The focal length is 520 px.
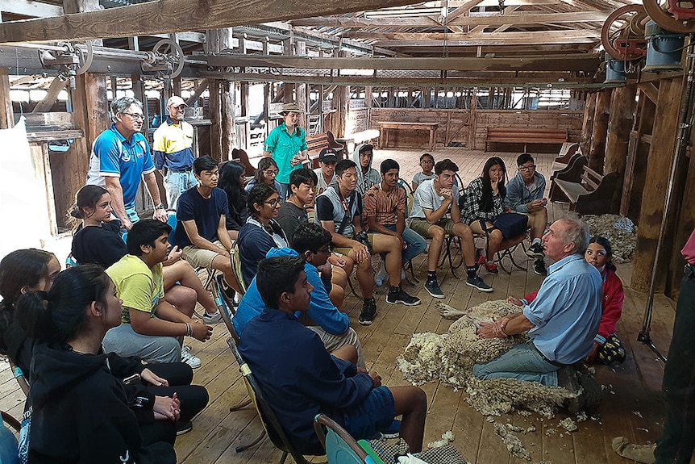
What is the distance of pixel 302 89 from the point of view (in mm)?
10734

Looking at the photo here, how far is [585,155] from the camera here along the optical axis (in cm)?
940

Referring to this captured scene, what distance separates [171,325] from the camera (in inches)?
103

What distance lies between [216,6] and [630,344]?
3.41m

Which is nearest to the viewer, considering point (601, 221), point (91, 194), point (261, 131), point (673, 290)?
point (91, 194)

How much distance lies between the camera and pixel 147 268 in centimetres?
257

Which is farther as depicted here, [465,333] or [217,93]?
[217,93]

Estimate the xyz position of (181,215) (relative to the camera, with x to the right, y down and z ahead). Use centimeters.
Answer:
(-124, -12, 389)

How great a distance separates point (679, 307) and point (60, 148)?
550cm

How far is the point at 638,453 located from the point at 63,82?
5.50 metres

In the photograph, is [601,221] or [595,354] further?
[601,221]

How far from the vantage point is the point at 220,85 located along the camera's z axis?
7469 mm

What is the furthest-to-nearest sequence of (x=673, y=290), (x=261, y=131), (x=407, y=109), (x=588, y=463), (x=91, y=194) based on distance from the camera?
(x=407, y=109)
(x=261, y=131)
(x=673, y=290)
(x=91, y=194)
(x=588, y=463)

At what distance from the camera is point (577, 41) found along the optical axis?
1189 cm

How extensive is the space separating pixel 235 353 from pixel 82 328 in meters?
0.55

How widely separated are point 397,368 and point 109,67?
4381mm

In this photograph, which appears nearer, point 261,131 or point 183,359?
point 183,359

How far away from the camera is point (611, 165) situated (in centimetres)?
722

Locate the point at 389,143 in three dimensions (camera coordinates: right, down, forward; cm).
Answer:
(133, -284, 1672)

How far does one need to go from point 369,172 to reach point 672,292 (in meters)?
3.00

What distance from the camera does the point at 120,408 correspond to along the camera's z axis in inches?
62.7

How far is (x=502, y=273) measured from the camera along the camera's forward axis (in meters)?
5.16

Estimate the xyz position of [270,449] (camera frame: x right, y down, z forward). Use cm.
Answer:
(-37, 105, 252)
